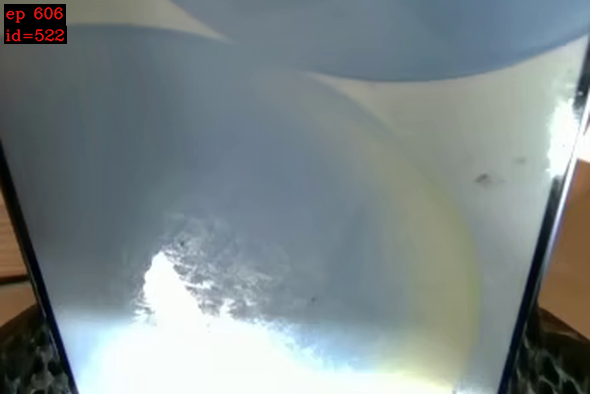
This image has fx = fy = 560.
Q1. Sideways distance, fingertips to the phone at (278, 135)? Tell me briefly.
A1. 1 millimeter left, more or less.

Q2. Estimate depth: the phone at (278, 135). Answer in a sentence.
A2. The camera is 71 millimeters from the phone at (278, 135).

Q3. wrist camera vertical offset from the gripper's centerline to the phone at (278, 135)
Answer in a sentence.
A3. Move 41 millimeters up.

